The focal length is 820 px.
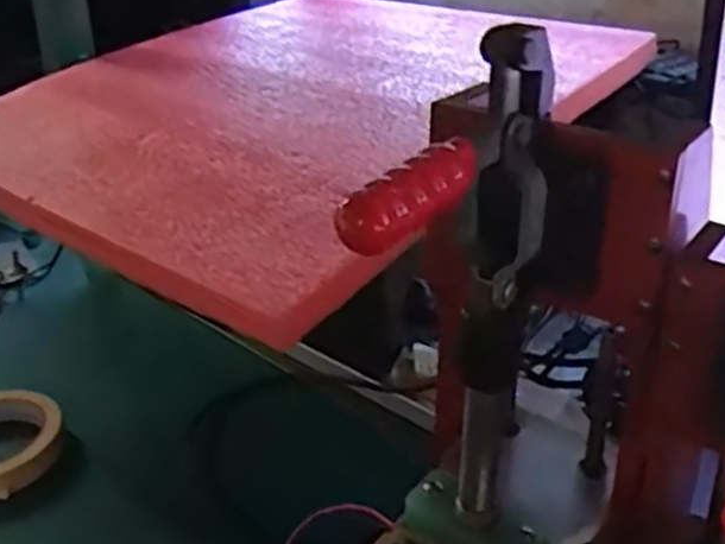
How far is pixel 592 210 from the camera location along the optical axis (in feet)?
1.032

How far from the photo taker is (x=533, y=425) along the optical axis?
441 millimetres

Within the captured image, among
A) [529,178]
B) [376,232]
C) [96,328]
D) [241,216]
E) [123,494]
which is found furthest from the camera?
[96,328]

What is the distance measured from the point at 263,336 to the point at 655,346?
19.9cm

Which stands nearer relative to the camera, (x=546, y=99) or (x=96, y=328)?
(x=546, y=99)

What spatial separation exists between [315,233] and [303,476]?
0.663 feet

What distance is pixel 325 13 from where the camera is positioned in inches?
33.68

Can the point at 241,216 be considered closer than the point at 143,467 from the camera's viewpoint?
Yes

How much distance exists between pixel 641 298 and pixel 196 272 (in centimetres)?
25.5

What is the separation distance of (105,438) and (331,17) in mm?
464

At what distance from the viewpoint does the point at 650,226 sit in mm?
309

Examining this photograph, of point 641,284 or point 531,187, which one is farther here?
point 641,284

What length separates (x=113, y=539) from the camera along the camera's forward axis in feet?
1.927

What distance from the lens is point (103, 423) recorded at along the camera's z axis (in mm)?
693

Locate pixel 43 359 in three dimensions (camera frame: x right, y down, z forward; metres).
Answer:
(-0.287, 0.077, 0.758)

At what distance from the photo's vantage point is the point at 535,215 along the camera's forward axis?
300 mm

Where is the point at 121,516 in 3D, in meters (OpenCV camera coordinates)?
(-0.167, 0.169, 0.595)

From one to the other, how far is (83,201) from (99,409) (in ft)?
0.736

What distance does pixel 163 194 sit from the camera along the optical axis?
54.0cm

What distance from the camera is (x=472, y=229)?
12.62 inches

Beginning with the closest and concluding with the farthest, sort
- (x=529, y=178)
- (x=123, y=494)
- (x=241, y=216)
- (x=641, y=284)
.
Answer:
(x=529, y=178) < (x=641, y=284) < (x=241, y=216) < (x=123, y=494)

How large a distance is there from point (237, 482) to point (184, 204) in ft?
0.683

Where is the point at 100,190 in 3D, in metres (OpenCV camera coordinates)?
(-0.177, -0.055, 0.558)
